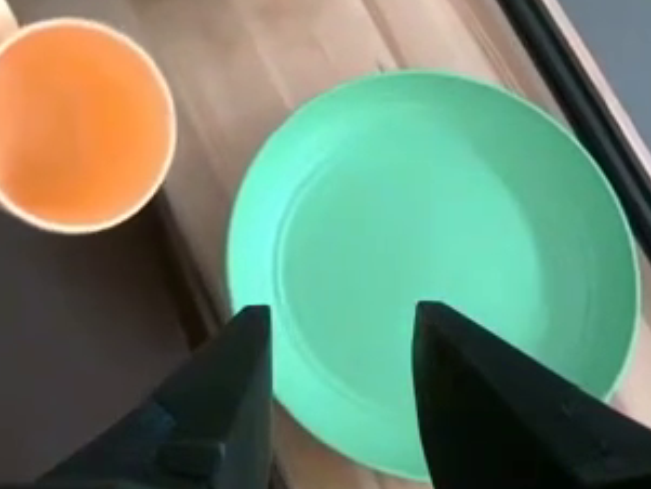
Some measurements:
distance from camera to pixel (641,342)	47 centimeters
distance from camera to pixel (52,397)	40 centimeters
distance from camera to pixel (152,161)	29 centimeters
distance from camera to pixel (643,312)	47 centimeters
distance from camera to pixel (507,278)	46 centimeters
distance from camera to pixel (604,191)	45 centimeters
